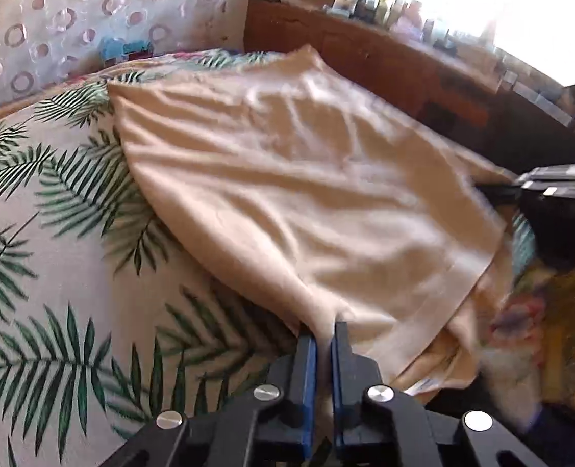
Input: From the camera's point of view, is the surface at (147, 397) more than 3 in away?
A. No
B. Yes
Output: B. Yes
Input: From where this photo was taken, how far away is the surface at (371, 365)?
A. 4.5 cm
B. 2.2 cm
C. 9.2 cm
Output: C. 9.2 cm
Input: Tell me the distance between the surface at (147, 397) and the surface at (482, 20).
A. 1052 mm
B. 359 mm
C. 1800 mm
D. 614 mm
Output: C. 1800 mm
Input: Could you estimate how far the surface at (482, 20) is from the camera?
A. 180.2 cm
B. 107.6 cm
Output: B. 107.6 cm
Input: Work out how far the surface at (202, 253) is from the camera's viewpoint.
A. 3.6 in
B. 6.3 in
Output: B. 6.3 in
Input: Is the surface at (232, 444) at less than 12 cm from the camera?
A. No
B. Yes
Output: B. Yes
